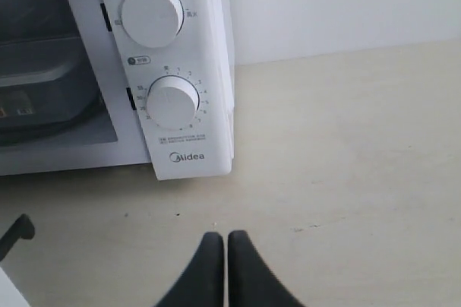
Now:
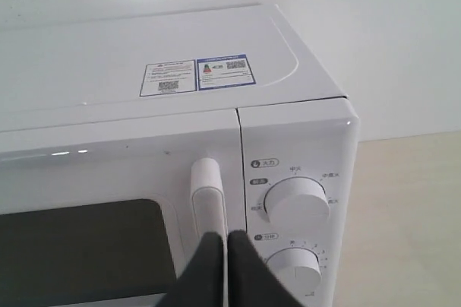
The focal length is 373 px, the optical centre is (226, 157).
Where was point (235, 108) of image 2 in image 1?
out of view
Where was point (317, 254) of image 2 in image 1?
[195, 85]
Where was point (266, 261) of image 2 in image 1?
[147, 92]
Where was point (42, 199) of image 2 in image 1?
out of view
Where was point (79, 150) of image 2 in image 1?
out of view
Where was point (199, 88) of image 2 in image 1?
out of view
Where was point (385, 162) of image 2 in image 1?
[342, 67]
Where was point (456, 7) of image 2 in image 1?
out of view
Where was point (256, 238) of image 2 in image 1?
[129, 61]
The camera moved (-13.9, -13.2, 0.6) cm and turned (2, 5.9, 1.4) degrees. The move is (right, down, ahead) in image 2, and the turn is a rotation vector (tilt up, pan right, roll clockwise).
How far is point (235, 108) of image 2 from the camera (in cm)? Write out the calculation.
In image 1: out of view, so can't triangulate
Depth ≈ 26.6 cm
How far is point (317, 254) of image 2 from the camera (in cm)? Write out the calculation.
In image 1: (195, 85)
Lens distortion: small
With the camera's turn undone = (195, 85) rotated by (-2, -5.9, -1.4) degrees = (155, 99)
Shift in x = 155 − 317 = -162 px
Pixels from centre = 155 − 226 = -71 px
Depth = (focal length × move right − pixels from centre × move ahead) ÷ shift = (373 × (-13.9) − (-71) × 0.6) ÷ (-162) = (-5184.7 − (-42.6)) ÷ (-162) = -5142.1 ÷ (-162) = 31.7 cm
